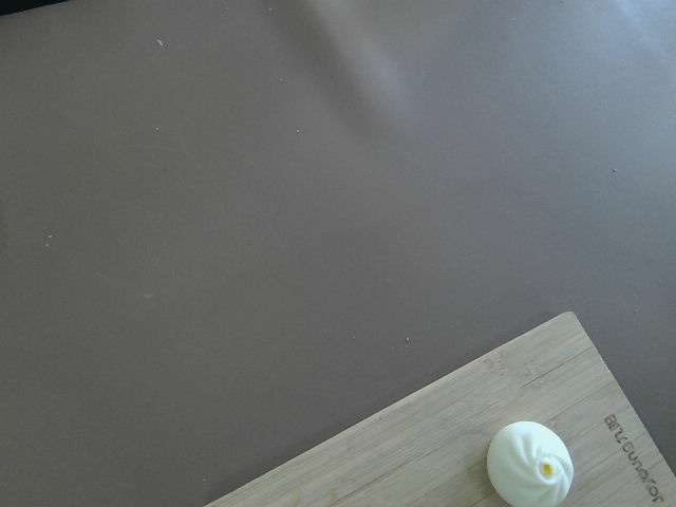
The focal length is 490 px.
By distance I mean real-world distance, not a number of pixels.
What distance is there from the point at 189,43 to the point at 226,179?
151 millimetres

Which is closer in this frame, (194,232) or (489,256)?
(194,232)

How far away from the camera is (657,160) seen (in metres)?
0.502

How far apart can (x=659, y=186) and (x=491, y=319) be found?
23.8cm

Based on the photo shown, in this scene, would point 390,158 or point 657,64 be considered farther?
point 657,64

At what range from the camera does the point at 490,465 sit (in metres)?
0.351

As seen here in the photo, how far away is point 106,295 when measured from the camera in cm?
38.5

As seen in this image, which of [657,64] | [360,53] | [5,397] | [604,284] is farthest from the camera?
[657,64]

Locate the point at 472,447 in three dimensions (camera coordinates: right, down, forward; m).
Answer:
(0.101, 0.143, 0.368)

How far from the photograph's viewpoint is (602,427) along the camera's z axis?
38.6 cm

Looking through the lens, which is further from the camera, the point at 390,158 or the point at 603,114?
the point at 603,114

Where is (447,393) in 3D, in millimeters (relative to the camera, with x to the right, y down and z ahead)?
(84, 106, 379)

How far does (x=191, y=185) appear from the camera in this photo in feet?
1.395

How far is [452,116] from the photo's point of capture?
0.486 metres

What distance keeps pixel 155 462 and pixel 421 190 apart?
0.312 metres

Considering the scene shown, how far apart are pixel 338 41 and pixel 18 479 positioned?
1.514 ft

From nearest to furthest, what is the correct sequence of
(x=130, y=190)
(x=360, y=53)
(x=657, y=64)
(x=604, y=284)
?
(x=130, y=190), (x=604, y=284), (x=360, y=53), (x=657, y=64)

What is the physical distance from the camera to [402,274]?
0.425 meters

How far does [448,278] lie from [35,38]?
0.438 m

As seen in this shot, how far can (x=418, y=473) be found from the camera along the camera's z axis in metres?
0.358

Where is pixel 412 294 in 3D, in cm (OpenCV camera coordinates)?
(6.3, 3.2, 42.0)

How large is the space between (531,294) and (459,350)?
8.6 cm

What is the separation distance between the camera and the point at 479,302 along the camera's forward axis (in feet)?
1.394
